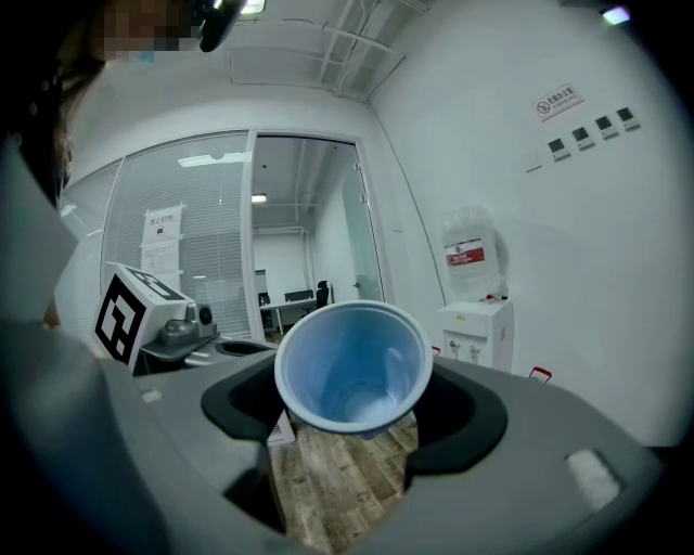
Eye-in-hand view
[INFO] blue cup position in the image: (352, 364)
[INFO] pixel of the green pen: Not in view.
[INFO] far object pixel (398, 153) vs pixel (304, 153): pixel (304, 153)
